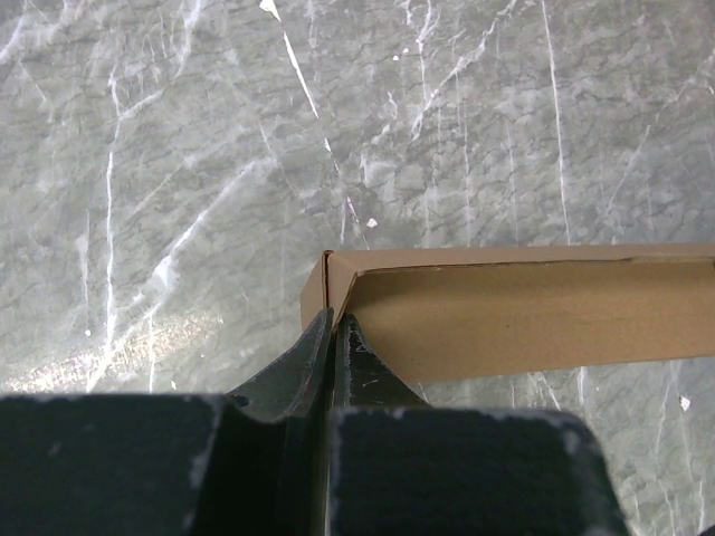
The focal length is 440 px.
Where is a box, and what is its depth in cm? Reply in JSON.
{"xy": [445, 315], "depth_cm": 16.5}
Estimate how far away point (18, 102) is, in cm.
23.5
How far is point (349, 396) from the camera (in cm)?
7.9
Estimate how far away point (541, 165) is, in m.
0.31
